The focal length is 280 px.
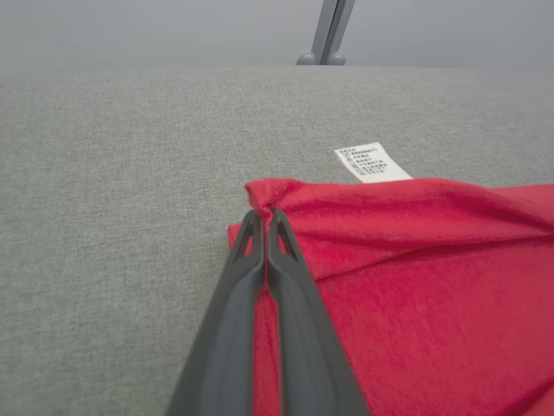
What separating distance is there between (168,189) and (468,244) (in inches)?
7.22

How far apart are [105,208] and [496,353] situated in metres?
0.216

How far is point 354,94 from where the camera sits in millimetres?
262

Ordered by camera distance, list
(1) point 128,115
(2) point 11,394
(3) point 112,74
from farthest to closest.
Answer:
(3) point 112,74, (1) point 128,115, (2) point 11,394

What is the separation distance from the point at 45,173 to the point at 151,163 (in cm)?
6.2

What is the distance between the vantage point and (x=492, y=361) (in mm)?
134

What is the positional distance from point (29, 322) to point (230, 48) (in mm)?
535

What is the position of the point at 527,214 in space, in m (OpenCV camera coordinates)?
(0.148, 0.004, 0.165)

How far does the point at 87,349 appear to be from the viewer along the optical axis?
0.116 metres

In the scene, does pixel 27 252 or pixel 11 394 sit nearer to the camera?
pixel 11 394

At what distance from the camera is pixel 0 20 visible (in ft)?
1.312

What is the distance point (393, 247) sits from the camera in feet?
0.498

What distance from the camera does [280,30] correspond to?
51.5 centimetres

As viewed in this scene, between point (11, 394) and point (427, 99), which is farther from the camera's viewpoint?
point (427, 99)

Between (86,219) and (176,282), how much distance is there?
0.064 m

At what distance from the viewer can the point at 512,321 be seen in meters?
0.147

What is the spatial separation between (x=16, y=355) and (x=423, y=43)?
2.553 feet

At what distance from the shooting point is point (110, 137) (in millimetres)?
190

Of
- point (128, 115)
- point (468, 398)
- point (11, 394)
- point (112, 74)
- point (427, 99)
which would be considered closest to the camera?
point (11, 394)

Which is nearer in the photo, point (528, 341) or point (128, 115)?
point (528, 341)

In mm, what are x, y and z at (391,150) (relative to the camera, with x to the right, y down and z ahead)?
(86, -43, 212)

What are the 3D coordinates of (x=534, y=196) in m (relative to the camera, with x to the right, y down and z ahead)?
(0.180, -0.008, 0.194)

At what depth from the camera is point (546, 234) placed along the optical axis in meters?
0.179
